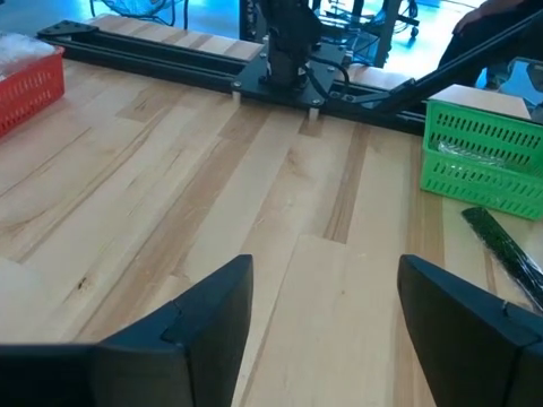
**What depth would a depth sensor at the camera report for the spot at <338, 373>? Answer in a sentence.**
From the lens, the spot at <338, 373> is about 248 millimeters away.

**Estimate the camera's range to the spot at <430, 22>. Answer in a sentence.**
The distance between the lens and the spot at <430, 22> is 3445 millimeters.

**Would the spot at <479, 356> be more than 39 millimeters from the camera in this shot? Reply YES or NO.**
YES

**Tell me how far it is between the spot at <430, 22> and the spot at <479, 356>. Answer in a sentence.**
The spot at <430, 22> and the spot at <479, 356> sit about 4113 millimeters from each other.

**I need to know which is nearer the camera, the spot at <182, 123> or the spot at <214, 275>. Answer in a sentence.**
Of the spot at <182, 123> and the spot at <214, 275>, nearest the camera position is the spot at <214, 275>.

